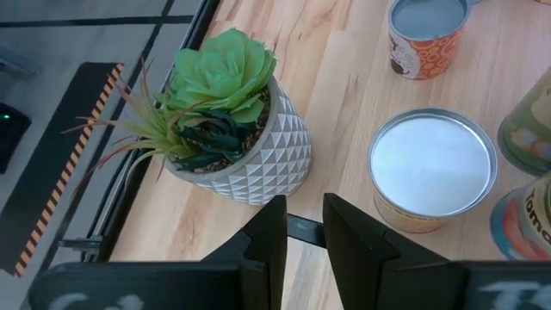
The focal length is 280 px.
What is the true 3D distance from the surface at [207, 101] to the surface at [29, 23]? Answer in m. Leave out the unit.
3.73
What is the true 3D distance from the surface at [51, 57] to the surface at [54, 253]? Answer in m. Leave out the unit.
1.76
What is the true 3D distance from the surface at [27, 77] to the surface at [118, 50]? Answer in m. Leave out the unit.
1.04
